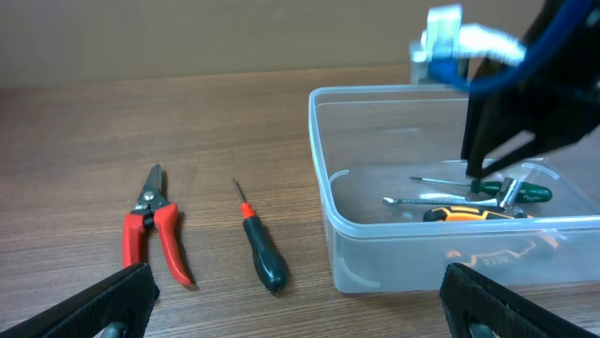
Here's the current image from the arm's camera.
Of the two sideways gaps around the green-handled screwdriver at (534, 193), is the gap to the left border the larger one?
Yes
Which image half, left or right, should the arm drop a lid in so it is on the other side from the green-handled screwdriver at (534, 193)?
Left
